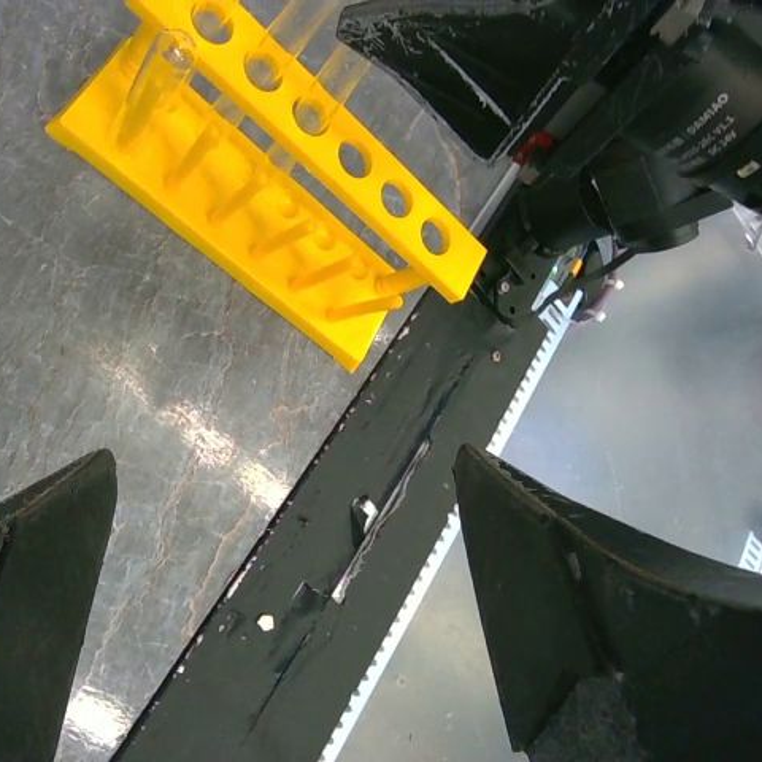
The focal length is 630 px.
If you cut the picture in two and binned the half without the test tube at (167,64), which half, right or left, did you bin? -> right
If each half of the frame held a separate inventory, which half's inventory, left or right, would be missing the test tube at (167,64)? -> right
